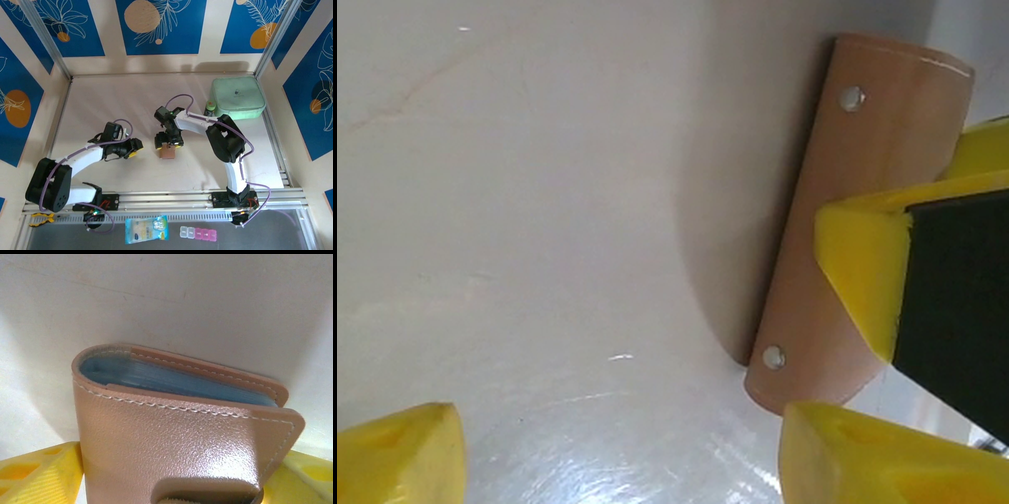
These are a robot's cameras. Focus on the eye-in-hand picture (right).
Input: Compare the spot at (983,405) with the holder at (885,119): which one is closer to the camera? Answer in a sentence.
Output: Depth-wise, of the spot at (983,405) and the holder at (885,119), the nearer is the spot at (983,405).
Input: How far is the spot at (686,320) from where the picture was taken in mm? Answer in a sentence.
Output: The z-distance from the camera to the spot at (686,320) is 174 mm.
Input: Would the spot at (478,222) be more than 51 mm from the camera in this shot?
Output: Yep.
